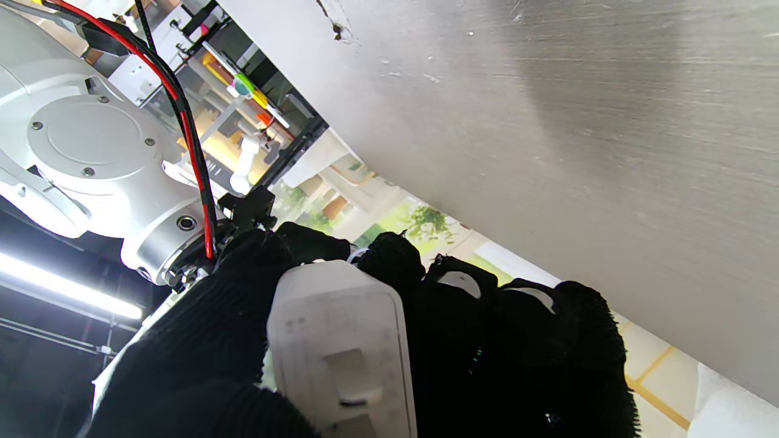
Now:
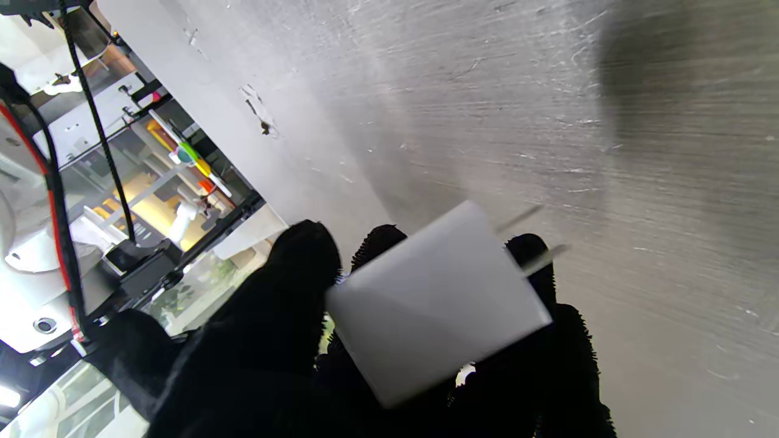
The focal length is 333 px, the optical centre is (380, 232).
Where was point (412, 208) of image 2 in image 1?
[513, 102]
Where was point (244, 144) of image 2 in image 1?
[310, 58]
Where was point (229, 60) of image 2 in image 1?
out of view
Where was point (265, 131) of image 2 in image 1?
[337, 36]
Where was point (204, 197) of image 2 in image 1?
[264, 130]
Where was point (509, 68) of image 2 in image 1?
out of view
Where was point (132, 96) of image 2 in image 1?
[183, 30]
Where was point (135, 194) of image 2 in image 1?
[202, 131]
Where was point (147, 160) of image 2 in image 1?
[207, 97]
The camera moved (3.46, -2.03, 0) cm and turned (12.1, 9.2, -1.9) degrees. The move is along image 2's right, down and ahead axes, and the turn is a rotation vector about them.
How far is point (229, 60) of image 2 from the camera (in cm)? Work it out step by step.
In image 1: out of view, so can't triangulate
Estimated depth ≈ 33.8 cm
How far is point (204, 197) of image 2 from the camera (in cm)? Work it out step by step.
In image 1: (264, 130)
Lens distortion: small
Without the rotation = (264, 130) rotated by (-12.1, -9.2, 1.9) degrees = (209, 194)
Parallax in x = 209 − 204 = 5 px, too small to triangulate
Estimated depth ≈ 241.8 cm
